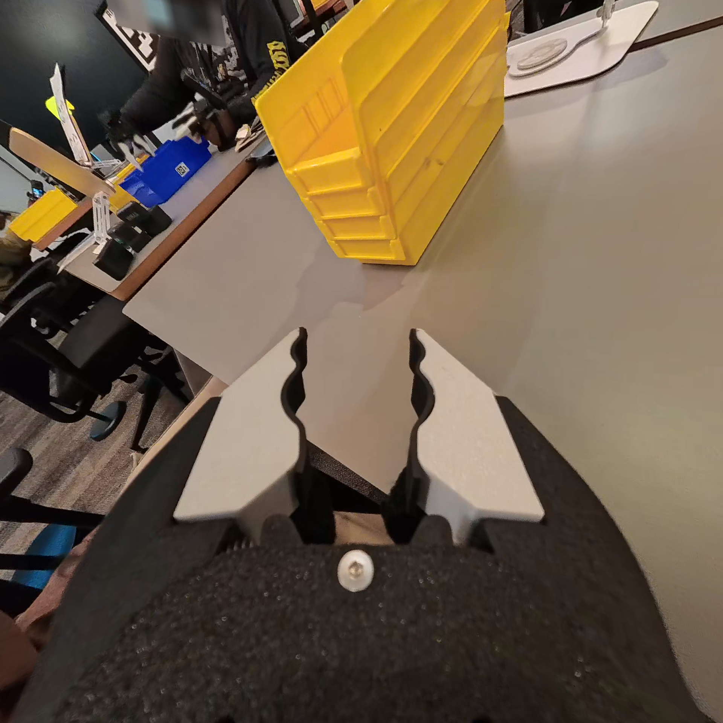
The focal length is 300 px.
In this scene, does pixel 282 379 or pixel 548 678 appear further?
pixel 282 379

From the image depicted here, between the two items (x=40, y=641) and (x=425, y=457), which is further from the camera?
(x=40, y=641)

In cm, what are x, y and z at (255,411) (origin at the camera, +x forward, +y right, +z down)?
(8.6, -3.0, 1.4)

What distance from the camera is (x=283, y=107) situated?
269 millimetres

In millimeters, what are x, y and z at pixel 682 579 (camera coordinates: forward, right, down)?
(136, 144, 98)

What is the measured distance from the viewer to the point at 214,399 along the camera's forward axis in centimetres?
9.1

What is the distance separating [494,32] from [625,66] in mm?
178

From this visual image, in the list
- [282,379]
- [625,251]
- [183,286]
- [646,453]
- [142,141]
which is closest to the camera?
[282,379]

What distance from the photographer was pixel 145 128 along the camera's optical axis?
1.184 metres

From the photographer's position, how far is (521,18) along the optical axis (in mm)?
2111

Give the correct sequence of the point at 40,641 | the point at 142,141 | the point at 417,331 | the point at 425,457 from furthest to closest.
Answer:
the point at 142,141 > the point at 40,641 > the point at 417,331 > the point at 425,457

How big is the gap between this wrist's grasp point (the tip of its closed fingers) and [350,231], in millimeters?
197

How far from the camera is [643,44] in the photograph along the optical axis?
0.362 meters

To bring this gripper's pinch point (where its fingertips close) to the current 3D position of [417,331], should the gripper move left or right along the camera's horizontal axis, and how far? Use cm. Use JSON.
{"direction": "right", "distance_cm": 2.4}

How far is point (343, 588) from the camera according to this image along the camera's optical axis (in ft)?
0.157

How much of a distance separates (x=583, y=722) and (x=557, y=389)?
0.646ft

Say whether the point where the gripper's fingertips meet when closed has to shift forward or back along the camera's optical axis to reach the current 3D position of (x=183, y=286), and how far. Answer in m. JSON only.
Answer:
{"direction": "forward", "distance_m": 0.461}

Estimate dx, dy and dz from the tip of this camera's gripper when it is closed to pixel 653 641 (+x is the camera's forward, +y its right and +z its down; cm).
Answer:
(-10.7, 4.4, 5.7)

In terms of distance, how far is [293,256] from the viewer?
473 mm

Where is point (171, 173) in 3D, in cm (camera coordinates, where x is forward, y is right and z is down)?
(107.4, -67.1, -66.7)

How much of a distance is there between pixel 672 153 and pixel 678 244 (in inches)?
4.44

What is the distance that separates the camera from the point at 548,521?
0.060 m

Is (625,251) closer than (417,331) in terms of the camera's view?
No

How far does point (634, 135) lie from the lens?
29.0cm

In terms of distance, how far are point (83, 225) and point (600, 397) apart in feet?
7.386

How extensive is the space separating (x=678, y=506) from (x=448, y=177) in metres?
0.331

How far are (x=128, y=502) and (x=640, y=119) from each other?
0.480 metres
